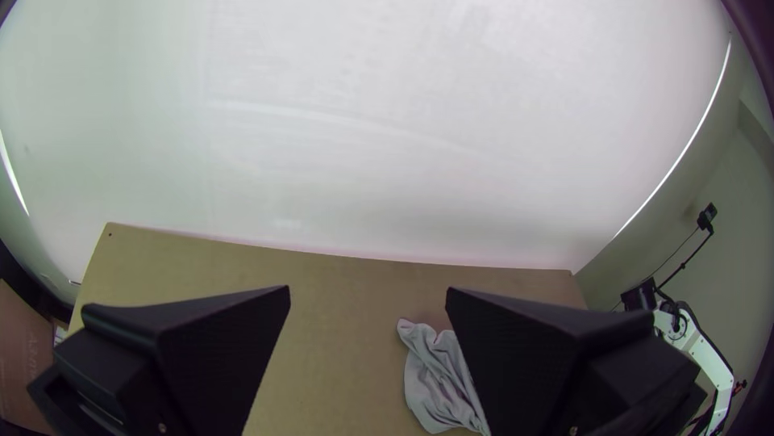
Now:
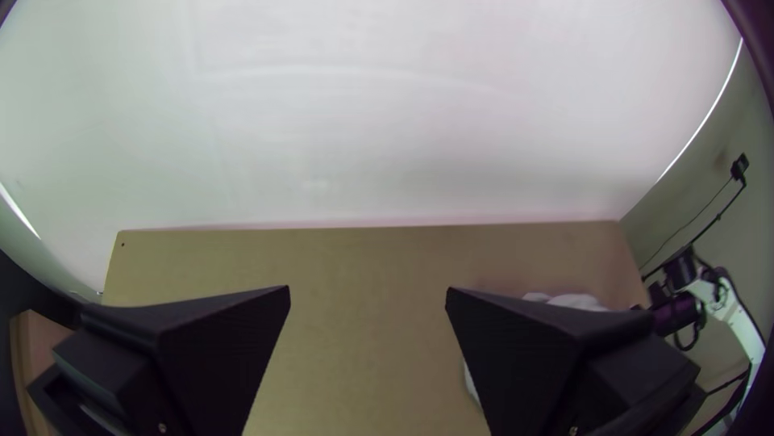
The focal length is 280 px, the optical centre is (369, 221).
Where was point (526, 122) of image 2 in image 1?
[479, 175]
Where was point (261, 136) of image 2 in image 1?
[251, 163]
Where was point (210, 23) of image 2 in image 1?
[227, 62]
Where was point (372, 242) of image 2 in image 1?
[333, 270]
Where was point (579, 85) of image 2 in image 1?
[531, 143]
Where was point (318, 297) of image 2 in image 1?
hidden
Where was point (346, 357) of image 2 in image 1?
[299, 365]
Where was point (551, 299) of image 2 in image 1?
hidden
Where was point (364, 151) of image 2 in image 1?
[334, 188]
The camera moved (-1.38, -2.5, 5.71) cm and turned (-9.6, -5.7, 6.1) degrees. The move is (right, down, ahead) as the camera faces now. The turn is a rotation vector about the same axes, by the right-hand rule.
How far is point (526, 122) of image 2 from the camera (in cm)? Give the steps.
Same point in image 1: (479, 175)
Lens distortion: too large to triangulate
Estimated depth: about 32.9 cm
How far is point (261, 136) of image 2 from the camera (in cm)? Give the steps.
Same point in image 1: (251, 163)
Lens distortion: too large to triangulate
Estimated depth: about 29.5 cm
